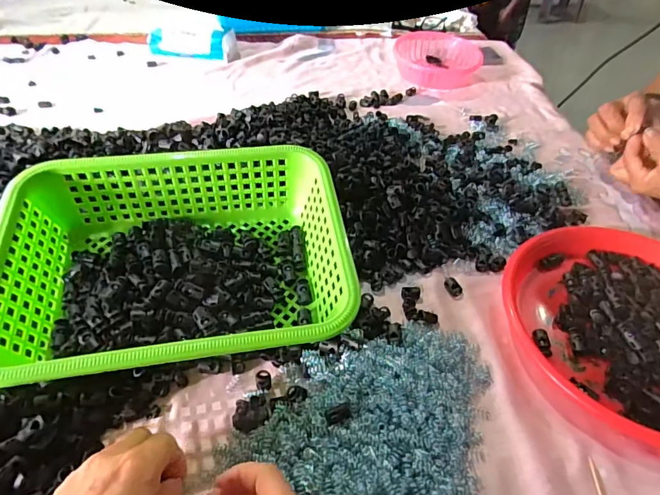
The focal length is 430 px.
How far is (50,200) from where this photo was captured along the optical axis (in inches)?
16.76

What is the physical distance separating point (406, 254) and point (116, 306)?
307 millimetres

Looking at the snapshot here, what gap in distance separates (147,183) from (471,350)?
0.367m

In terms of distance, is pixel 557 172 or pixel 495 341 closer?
pixel 495 341

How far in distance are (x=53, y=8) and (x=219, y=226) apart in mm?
1055

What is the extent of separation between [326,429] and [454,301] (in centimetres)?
20.2

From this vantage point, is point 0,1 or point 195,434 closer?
point 195,434

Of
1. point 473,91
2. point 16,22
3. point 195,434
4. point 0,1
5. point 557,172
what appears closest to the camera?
point 195,434

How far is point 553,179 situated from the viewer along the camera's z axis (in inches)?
23.63

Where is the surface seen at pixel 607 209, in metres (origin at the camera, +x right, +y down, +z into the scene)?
(0.379, -0.051, 0.583)

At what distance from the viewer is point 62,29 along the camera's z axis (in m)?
1.021

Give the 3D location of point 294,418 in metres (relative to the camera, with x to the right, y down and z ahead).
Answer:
(-0.029, 0.139, 0.348)

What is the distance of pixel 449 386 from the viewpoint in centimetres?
37.5

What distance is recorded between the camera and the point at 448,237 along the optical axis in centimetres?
50.5

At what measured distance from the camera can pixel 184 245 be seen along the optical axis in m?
0.440

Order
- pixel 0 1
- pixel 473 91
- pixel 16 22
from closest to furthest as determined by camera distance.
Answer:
pixel 473 91, pixel 16 22, pixel 0 1

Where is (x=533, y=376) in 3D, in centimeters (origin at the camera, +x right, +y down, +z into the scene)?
(18.9, 11.9, 39.5)

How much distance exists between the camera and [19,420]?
0.335 meters

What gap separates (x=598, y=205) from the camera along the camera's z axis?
59.1cm

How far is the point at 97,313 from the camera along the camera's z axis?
0.392 metres

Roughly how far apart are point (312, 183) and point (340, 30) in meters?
0.752

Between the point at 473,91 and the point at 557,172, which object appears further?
the point at 473,91

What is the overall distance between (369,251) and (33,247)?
1.092 feet
